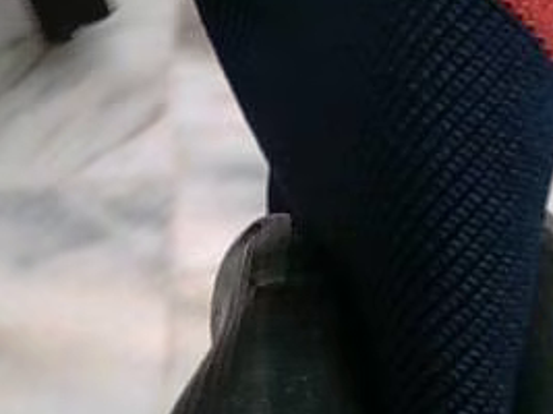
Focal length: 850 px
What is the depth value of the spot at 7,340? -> 929 millimetres
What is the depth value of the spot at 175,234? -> 987 millimetres
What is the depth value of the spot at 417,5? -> 56 millimetres
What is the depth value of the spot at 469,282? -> 56 millimetres
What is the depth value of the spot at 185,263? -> 961 millimetres
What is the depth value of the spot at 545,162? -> 60 millimetres
